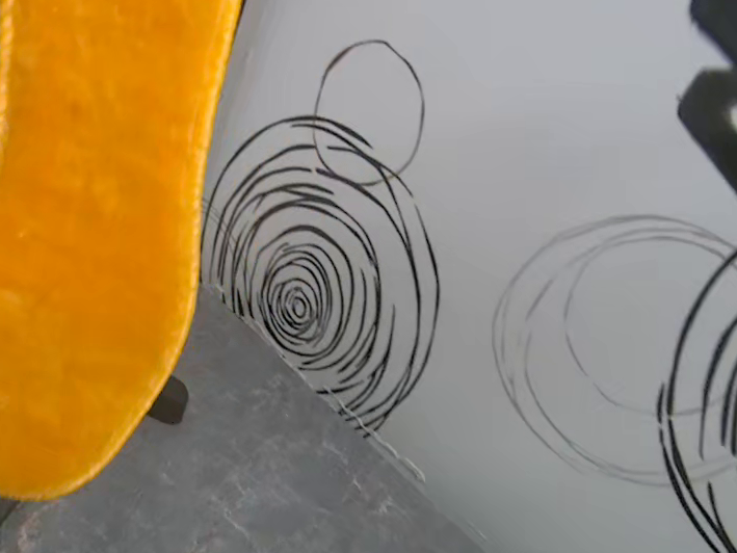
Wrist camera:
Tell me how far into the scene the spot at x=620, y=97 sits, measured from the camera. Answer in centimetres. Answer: Approx. 59.3 centimetres
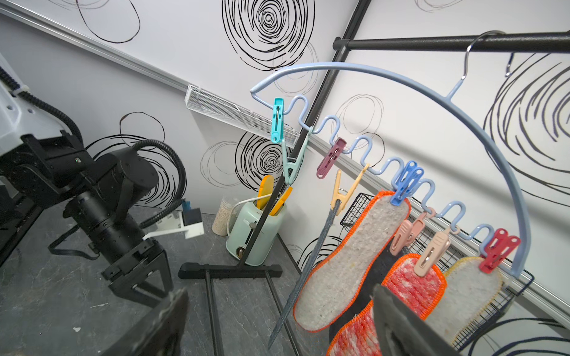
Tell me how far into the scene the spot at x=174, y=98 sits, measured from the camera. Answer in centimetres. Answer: Approx. 64.5 centimetres
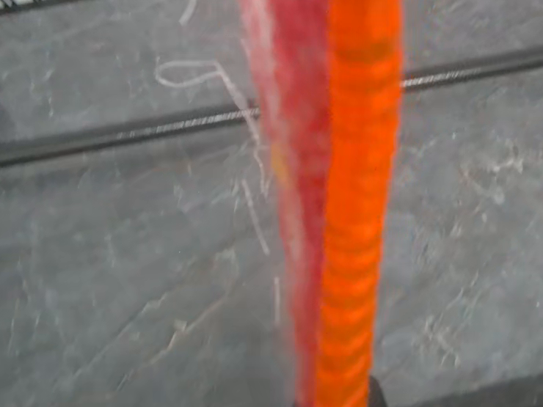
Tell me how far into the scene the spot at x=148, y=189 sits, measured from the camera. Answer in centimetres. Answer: Approx. 31.0 centimetres
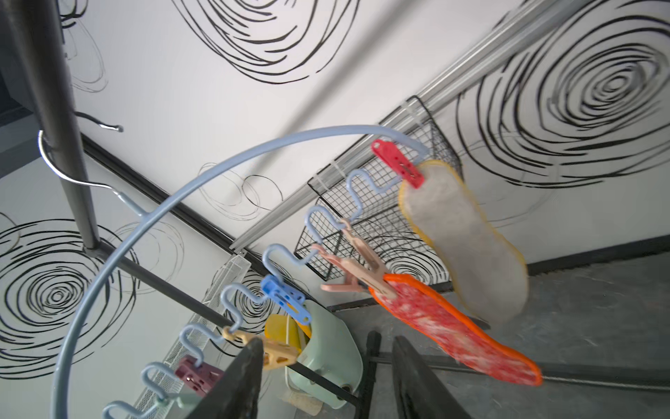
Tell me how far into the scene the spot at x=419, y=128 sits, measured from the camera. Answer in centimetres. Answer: Approx. 36.5 centimetres
